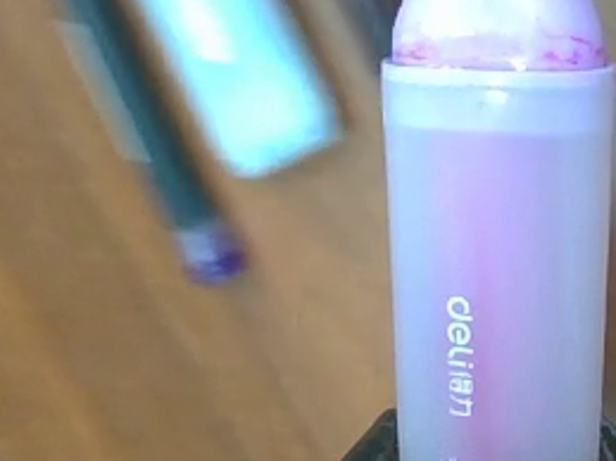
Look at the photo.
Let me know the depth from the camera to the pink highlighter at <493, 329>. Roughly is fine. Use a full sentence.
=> Looking through the camera, the pink highlighter at <493, 329> is about 94 mm away.
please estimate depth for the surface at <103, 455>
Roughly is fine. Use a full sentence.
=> The surface at <103, 455> is at a depth of 237 mm.
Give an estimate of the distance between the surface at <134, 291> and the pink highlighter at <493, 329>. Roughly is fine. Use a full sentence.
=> A straight line from the surface at <134, 291> to the pink highlighter at <493, 329> would be 138 mm long.
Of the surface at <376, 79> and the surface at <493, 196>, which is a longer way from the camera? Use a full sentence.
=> Comparing the surface at <493, 196> and the surface at <376, 79>, the more distant object is the surface at <376, 79>.
